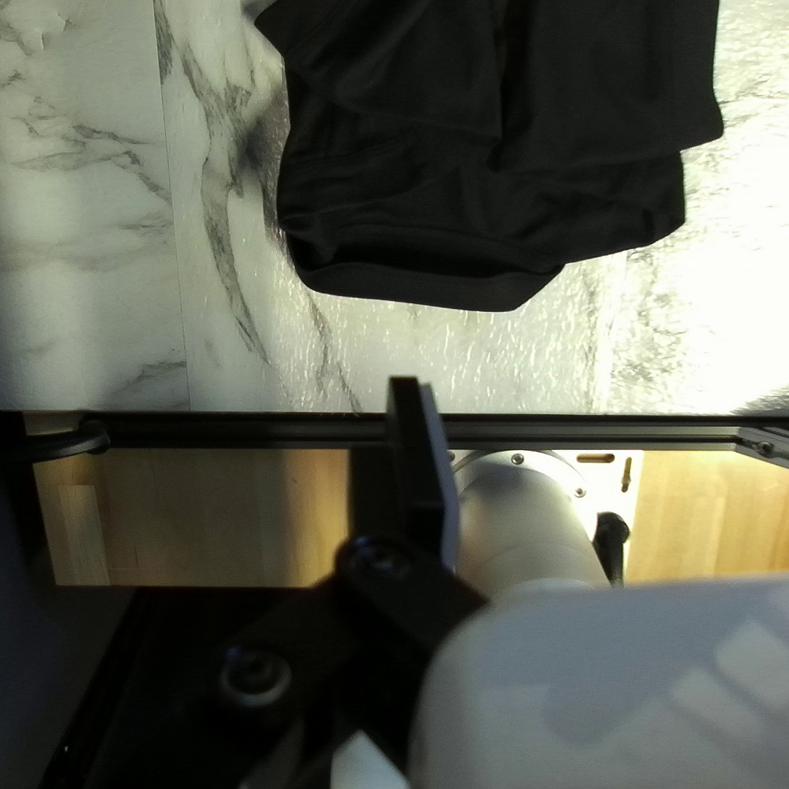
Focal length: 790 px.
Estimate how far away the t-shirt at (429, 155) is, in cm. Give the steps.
True size ≈ 24.7 cm
Endpoints: (283, 155), (679, 155)
Size in pixels = 679 − 283 = 396 px
Depth = focal length × true size ÷ size in pixels = 790 × 24.7 ÷ 396 = 49.3 cm
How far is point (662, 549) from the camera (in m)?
0.63
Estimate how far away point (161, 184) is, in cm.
53.5
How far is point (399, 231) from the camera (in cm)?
51.6
